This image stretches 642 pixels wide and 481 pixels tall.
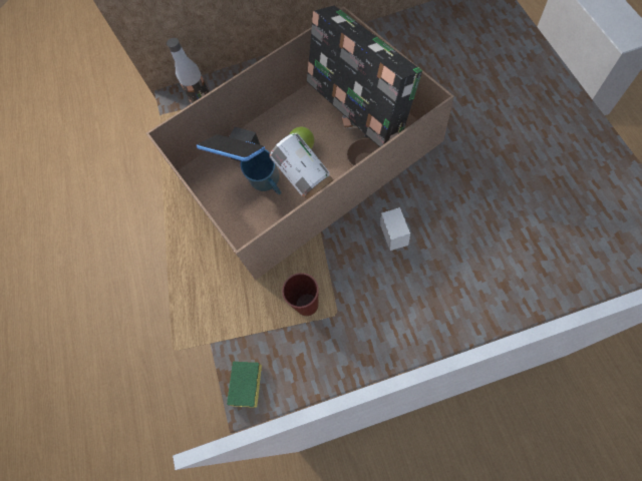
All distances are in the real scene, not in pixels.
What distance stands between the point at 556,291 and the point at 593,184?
29.6 centimetres

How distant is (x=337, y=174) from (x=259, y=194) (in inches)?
8.19

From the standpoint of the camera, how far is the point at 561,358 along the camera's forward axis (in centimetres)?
183.0

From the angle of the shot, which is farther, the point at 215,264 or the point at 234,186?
the point at 234,186

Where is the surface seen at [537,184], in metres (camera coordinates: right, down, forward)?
(0.527, -0.136, 1.112)

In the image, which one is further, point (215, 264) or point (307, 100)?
point (307, 100)

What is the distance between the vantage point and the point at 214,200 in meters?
1.181

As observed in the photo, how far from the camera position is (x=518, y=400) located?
1.784 m

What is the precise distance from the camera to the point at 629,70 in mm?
1964

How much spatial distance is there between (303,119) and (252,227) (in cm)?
34.7

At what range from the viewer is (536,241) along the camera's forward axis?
1.055 meters

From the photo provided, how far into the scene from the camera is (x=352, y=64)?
1.023 meters

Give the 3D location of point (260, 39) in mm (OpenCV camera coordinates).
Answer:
(-176, -583, 1323)

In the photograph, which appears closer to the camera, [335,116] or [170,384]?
[335,116]

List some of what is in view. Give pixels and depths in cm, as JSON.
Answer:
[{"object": "cup", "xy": [301, 294], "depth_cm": 104.5}, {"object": "sponge", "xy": [244, 384], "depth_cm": 96.1}, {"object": "mug", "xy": [260, 171], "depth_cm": 117.8}, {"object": "jar", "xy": [300, 165], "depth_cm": 96.4}]

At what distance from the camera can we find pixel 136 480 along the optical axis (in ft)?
5.929

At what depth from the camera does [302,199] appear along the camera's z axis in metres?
1.156

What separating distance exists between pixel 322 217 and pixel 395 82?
1.101ft
